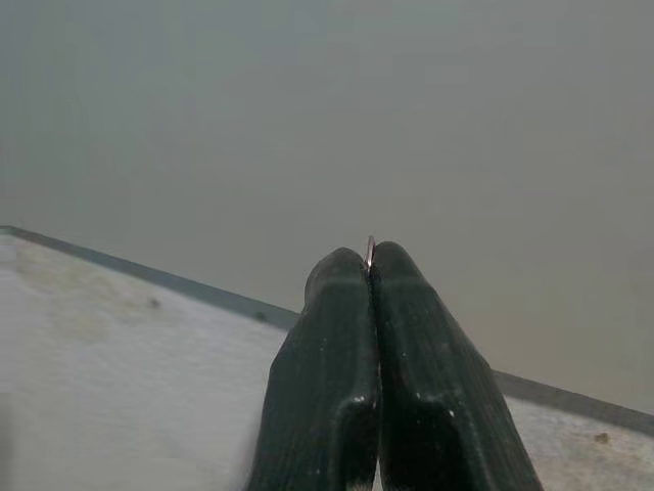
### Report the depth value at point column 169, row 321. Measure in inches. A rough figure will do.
That's 7 inches.

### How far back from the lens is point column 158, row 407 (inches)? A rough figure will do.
The depth is 7 inches.

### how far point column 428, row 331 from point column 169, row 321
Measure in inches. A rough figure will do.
It comes to 5 inches.

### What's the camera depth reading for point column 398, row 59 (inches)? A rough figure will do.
Around 4 inches.

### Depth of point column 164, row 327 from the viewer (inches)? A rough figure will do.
It's about 7 inches away.

